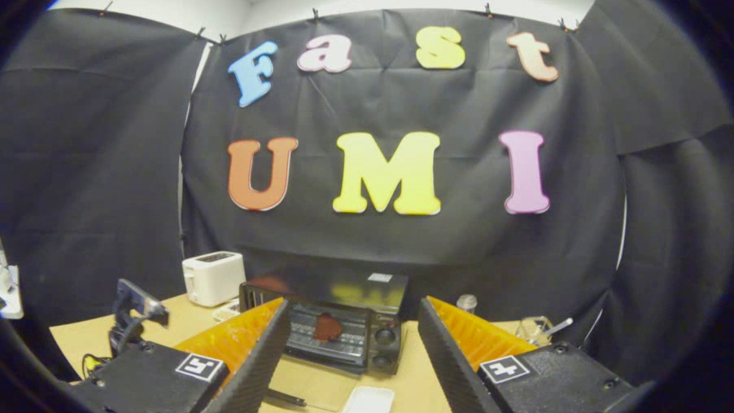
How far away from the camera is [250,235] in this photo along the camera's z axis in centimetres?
88.7

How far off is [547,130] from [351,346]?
0.932 metres

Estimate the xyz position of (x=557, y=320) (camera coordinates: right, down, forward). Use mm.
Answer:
(707, 477, 680)

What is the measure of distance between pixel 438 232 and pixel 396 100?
20.18 inches

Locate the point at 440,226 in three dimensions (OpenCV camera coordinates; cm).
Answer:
(23.2, 7.0, 79.4)

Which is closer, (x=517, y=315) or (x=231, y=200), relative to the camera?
(x=517, y=315)

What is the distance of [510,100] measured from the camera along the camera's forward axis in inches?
28.82

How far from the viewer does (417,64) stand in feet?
2.620

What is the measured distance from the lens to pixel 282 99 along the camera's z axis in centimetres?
85.2

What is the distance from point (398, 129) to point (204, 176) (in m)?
0.772

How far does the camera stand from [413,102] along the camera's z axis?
0.804 metres

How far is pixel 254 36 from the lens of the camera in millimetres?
836

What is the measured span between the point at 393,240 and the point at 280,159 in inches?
19.47

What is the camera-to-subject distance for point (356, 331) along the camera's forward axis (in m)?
0.577

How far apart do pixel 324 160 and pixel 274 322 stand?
0.778 m

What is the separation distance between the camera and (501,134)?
751 mm

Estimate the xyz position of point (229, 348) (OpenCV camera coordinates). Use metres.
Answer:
(-0.057, 0.068, 0.083)

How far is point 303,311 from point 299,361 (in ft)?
0.681

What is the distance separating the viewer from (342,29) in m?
0.815
